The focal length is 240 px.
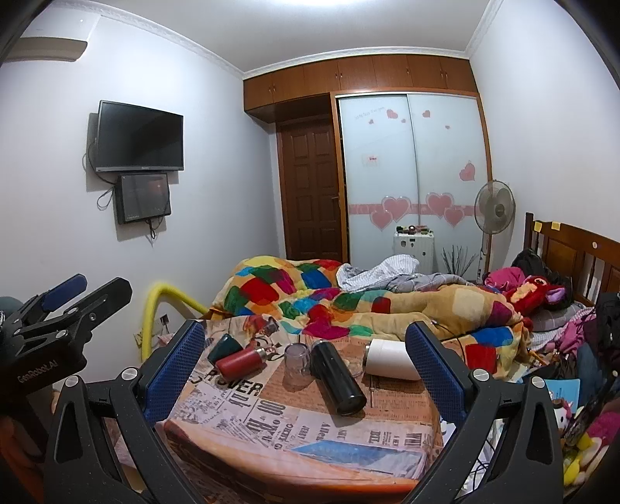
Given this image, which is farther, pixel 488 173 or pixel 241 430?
pixel 488 173

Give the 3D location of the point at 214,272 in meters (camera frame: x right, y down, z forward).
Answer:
(-0.780, 0.141, 2.020)

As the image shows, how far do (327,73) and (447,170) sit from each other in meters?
1.556

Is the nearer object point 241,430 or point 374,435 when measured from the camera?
point 374,435

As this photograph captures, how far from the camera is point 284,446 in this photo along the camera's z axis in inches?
13.08

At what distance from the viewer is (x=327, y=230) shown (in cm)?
306.4

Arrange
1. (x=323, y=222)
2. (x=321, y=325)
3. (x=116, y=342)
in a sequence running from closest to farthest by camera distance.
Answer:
(x=321, y=325) < (x=116, y=342) < (x=323, y=222)

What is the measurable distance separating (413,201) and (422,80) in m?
1.289

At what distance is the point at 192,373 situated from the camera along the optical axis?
0.543 m

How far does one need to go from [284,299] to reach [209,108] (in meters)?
1.876

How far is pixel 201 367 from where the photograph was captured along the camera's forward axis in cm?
57.3

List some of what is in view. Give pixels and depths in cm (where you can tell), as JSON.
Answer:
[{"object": "worktop", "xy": [310, 426], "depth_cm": 37.6}, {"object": "inverted clear cup", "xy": [297, 364]}]

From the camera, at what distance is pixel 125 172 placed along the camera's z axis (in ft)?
3.536

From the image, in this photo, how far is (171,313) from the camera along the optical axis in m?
1.528

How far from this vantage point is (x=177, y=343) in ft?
0.305

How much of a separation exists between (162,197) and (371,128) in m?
1.934

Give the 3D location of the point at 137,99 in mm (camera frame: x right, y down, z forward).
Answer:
(-1103, -1049, 1057)

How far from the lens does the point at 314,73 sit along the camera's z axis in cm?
199.2
